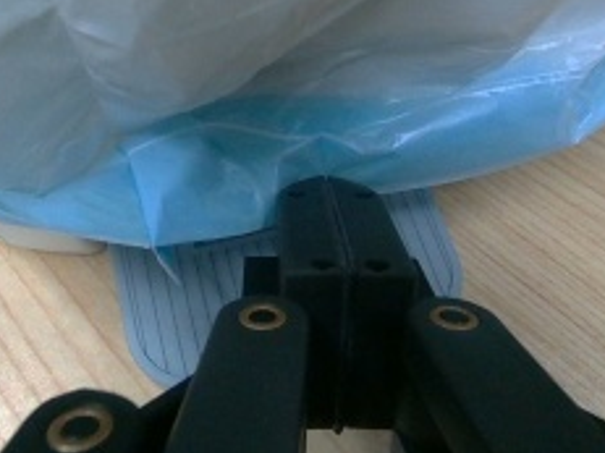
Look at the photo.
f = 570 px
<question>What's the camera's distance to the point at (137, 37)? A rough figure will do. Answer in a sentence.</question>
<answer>The camera is 0.05 meters from the point at (137, 37).</answer>
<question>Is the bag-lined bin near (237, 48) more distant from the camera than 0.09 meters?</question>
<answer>nope</answer>
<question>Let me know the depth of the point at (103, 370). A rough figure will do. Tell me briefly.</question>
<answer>Estimated at 0.11 meters.</answer>
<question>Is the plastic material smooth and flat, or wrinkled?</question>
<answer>It is wrinkled, with creases and loose folds.</answer>
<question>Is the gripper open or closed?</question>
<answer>The gripper is closed, with its two black fingers pressed together.</answer>
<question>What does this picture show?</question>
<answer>A black gripper reaches toward a wrinkled, translucent plastic bag with a blue lower edge, above a grey-blue ribbed piece on a light wood-grain surface.</answer>
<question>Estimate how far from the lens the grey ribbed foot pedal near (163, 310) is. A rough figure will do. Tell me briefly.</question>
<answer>Depth: 0.10 meters.</answer>
